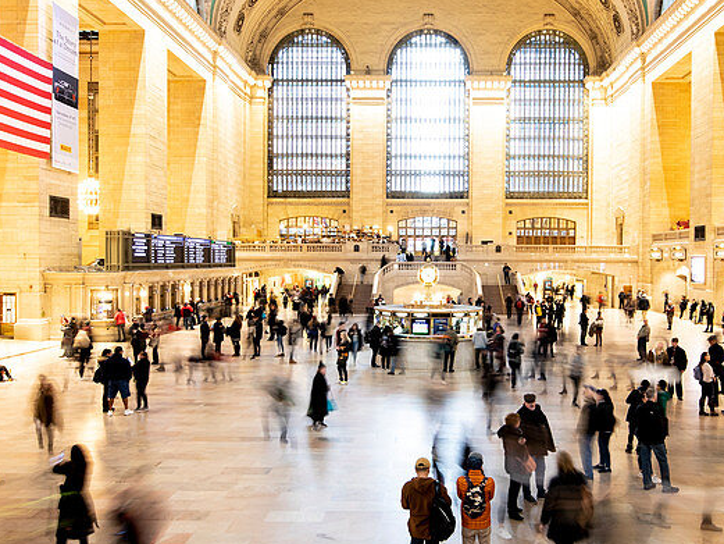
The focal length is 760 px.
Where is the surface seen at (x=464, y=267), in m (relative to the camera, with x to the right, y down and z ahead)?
(4.39, -0.17, 31.76)

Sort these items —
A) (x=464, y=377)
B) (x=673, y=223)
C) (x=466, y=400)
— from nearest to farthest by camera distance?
(x=466, y=400)
(x=464, y=377)
(x=673, y=223)

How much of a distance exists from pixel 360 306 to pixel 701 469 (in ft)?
79.2

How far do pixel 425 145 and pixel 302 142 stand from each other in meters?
8.29

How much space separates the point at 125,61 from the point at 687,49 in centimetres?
2416

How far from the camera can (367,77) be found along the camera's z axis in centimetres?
4998

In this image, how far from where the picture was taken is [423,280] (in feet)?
91.8

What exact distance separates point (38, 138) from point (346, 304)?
11069mm

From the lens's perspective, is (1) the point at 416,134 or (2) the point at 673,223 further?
(1) the point at 416,134

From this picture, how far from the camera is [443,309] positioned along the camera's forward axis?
21.5 m

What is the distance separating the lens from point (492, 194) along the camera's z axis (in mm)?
49988

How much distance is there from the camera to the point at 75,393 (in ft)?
49.4

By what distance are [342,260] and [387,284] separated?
818cm

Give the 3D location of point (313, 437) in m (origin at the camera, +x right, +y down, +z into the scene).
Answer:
(-0.66, 2.36, 11.01)

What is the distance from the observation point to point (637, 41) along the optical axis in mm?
40454

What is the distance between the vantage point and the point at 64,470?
595cm

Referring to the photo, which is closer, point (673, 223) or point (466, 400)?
point (466, 400)

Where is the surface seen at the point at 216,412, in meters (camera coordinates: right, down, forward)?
(-2.39, 2.35, 13.06)

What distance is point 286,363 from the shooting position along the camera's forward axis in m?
19.0

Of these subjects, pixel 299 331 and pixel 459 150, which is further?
pixel 459 150

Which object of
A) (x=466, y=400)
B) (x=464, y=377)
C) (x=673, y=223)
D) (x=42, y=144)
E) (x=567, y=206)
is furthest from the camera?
(x=567, y=206)

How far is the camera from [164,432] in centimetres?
1155

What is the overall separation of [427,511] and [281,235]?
47059 mm
